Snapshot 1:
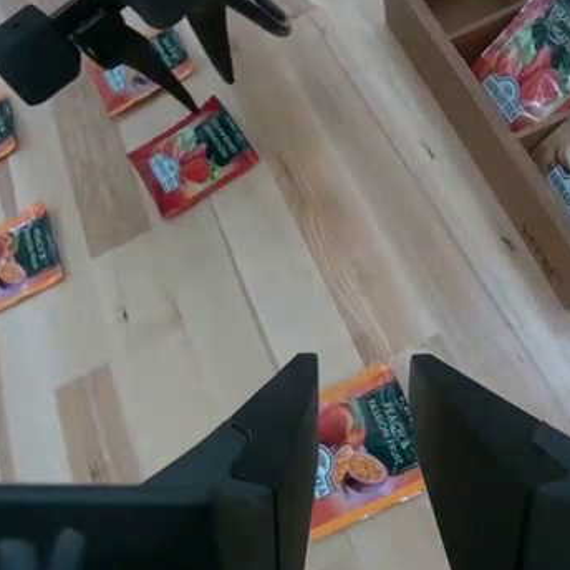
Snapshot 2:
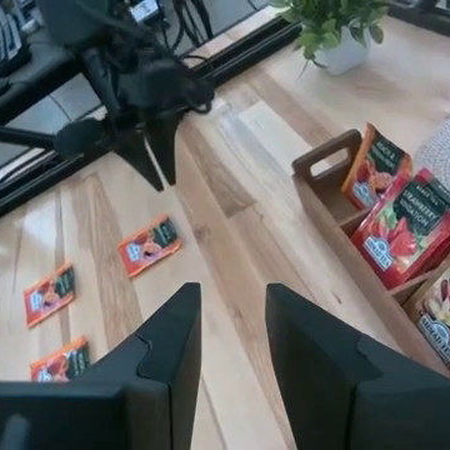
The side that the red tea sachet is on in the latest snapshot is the right.
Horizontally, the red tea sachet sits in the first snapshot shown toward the left.
